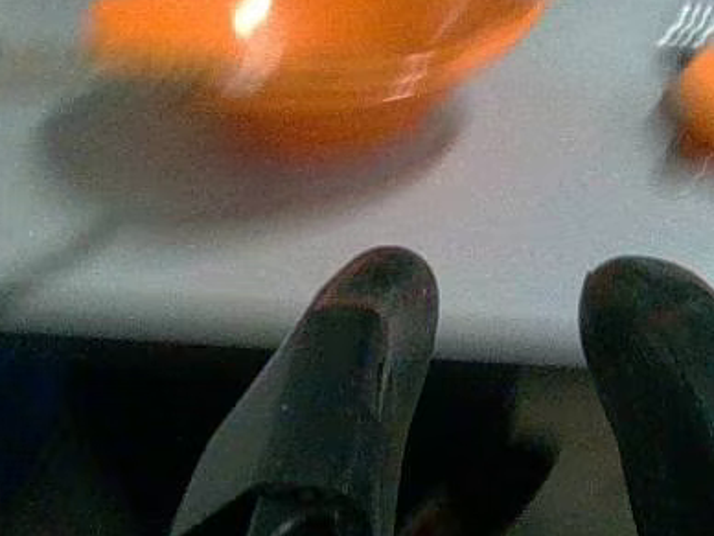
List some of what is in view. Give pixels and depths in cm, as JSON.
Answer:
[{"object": "fork", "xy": [689, 23], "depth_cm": 42.1}]

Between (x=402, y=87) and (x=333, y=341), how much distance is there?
0.23 meters

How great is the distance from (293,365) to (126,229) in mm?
249

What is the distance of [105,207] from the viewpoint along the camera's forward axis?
1.043 ft

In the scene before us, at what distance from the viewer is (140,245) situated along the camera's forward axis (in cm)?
29.6

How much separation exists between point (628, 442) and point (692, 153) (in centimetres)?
26.5

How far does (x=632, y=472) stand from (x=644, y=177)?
24.4 cm

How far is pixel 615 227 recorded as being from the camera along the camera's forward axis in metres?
0.28

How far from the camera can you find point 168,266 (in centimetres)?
28.5

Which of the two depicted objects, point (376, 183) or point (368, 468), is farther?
point (376, 183)

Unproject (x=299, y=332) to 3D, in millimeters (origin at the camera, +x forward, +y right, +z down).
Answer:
(76, -6, 6)

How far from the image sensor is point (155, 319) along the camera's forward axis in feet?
0.87

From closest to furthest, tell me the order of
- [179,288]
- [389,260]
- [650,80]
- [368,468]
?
[368,468] → [389,260] → [179,288] → [650,80]

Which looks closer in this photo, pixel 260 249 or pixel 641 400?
pixel 641 400

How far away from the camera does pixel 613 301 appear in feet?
0.28

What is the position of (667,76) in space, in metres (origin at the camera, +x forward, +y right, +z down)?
(0.371, 0.162, -0.100)

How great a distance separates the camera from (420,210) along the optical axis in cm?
29.8

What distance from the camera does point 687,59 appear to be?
1.271ft
